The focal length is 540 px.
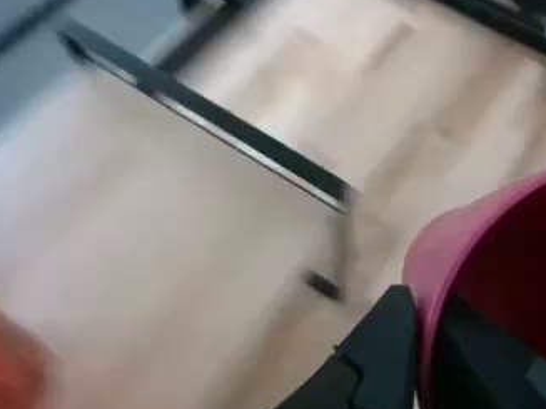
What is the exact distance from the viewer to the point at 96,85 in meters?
0.409

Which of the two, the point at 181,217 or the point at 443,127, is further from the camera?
the point at 443,127

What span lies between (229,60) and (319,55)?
3.74 inches

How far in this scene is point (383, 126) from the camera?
1.762ft

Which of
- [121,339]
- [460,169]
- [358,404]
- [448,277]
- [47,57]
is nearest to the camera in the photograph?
[358,404]

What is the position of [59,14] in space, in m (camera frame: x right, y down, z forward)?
(-0.633, -0.575, 1.774)

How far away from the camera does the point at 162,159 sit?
0.375 m

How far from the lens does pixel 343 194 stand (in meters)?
0.289

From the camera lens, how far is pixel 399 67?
0.569 m

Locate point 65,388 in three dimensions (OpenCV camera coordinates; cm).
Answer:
(-10.8, 9.8, 30.6)

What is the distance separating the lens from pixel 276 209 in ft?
1.136

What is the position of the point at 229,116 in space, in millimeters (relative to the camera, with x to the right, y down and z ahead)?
(-23, -50, 319)

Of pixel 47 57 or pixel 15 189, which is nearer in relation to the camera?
pixel 15 189

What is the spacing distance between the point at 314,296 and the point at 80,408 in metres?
0.215

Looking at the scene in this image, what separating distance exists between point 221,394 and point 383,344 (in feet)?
0.778

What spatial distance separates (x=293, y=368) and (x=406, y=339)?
0.378m

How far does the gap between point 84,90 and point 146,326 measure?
0.599 ft

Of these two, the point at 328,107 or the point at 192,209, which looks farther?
the point at 328,107

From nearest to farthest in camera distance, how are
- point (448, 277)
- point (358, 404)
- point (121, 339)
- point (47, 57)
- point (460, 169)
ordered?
point (358, 404)
point (448, 277)
point (121, 339)
point (460, 169)
point (47, 57)

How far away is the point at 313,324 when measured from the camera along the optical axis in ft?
1.485

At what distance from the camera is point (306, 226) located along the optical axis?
33.7 cm

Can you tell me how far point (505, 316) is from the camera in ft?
0.501

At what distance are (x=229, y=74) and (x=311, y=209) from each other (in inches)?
11.12
